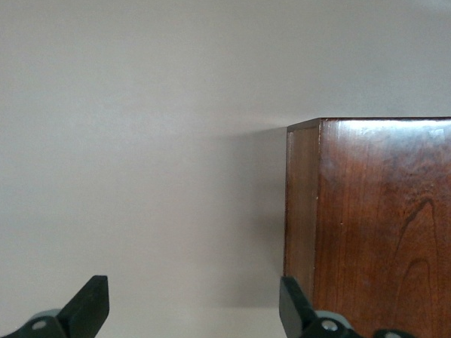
Prompt: Approach-axis distance from fingertips to the block at (368, 187), please.
a. 10 in
b. 28 in
c. 17 in
Response: a.

Prompt: You're looking through the wrist camera. How would you move to aim straight at the block at (368, 187)?
a. 9 in right, 1 in up
b. 9 in right, 1 in down
c. 9 in left, 1 in down
d. 9 in left, 1 in up
Response: a.

